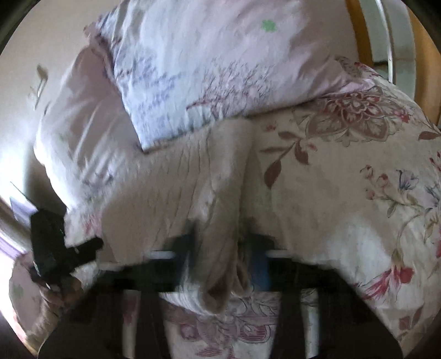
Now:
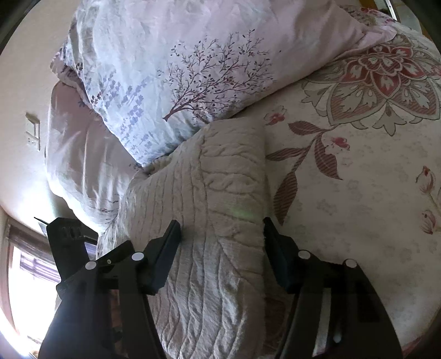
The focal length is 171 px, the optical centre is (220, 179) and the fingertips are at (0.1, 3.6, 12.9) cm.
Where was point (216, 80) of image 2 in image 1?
[236, 91]
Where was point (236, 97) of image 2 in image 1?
[245, 106]
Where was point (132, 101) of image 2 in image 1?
[163, 86]
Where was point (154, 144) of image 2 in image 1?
[167, 127]
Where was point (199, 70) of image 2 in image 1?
[228, 80]
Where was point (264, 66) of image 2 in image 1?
[271, 91]
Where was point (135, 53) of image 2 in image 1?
[181, 51]
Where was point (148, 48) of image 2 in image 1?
[195, 51]
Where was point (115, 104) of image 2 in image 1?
[143, 83]
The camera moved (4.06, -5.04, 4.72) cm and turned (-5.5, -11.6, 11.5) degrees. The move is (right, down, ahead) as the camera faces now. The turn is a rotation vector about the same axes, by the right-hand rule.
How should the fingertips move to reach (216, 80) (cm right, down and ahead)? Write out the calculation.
Match in image 1: (236, 91)
Lens distortion: large, but it mostly cancels out here
Without the rotation = (236, 91) rotated by (5.5, 11.6, -11.5) degrees = (252, 61)
Disparity in x = 252 - 216 = 36 px
Pixels from centre = 252 - 220 = 32 px
Depth = (focal length * move right - pixels from centre * move ahead) / disparity = (171 * 4.06 - 32 * 4.72) / 36 = (694.26 - 151.04) / 36 = 543.22 / 36 = 15.1 cm
Right of the camera ~ -0.4 cm
Down from the camera ~ -9.9 cm
From the fingertips = (right, down, depth) - fingertips = (-0.4, -9.9, 15.1) - (0.1, 3.6, 12.9) = (-0.5, -13.5, 2.2) cm
If I closed now, would that point be between the fingertips? no
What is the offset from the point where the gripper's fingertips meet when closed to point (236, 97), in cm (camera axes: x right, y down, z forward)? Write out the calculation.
Match in image 1: (245, 106)
Lens distortion: small
Without the rotation = (245, 106) rotated by (5.5, 11.6, -11.5) degrees = (265, 74)
Disparity in x = 265 - 236 = 29 px
Pixels from centre = 265 - 220 = 45 px
Depth = (focal length * move right - pixels from centre * move ahead) / disparity = (171 * 4.06 - 45 * 4.72) / 29 = (694.26 - 212.4) / 29 = 481.86 / 29 = 16.6 cm
Right of the camera ~ 1.7 cm
Down from the camera ~ -8.7 cm
From the fingertips = (right, down, depth) - fingertips = (1.7, -8.7, 16.6) - (0.1, 3.6, 12.9) = (1.6, -12.3, 3.7) cm
If I closed now, would that point be between the fingertips? no
